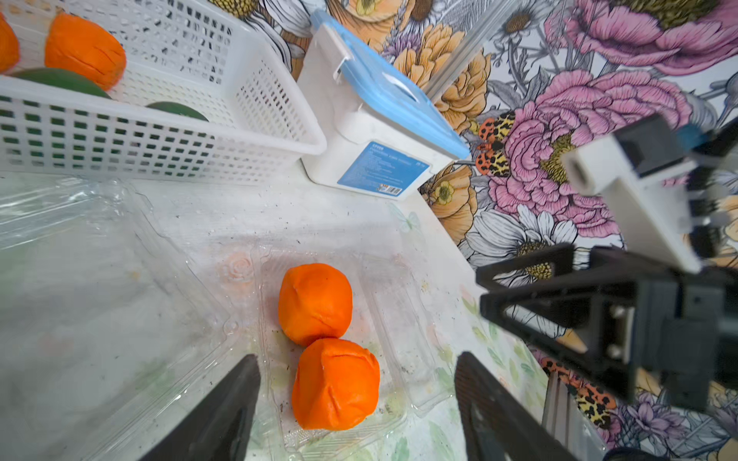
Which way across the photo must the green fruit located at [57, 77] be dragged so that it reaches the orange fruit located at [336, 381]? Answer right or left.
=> Right.
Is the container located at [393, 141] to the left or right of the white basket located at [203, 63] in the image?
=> Right.
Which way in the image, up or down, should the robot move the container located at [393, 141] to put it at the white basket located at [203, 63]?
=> Up.
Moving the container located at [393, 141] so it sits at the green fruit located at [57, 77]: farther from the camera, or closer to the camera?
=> Closer.
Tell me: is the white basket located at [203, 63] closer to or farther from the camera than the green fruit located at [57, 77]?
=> Farther.
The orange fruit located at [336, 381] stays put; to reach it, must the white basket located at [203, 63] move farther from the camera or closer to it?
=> Closer.
